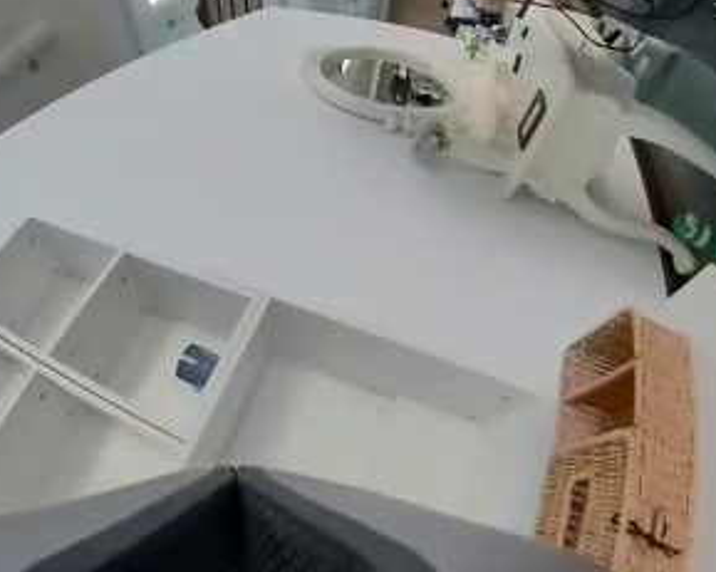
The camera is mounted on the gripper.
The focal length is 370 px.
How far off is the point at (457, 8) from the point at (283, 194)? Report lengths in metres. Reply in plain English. A string stretched from the point at (283, 194) to the point at (457, 8) would measure 6.991 m.
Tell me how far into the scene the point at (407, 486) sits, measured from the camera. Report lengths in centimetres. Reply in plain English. The range from the camera to the point at (407, 486) is 73.6 cm.
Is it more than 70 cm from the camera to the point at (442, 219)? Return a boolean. true
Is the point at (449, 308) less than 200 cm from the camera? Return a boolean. true
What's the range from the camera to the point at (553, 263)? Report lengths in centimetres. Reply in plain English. Seen from the camera, the point at (553, 263) lies at a depth of 108.6 cm.
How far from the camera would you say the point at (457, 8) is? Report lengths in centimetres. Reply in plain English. The estimated depth of the point at (457, 8) from the camera is 594.2 cm.
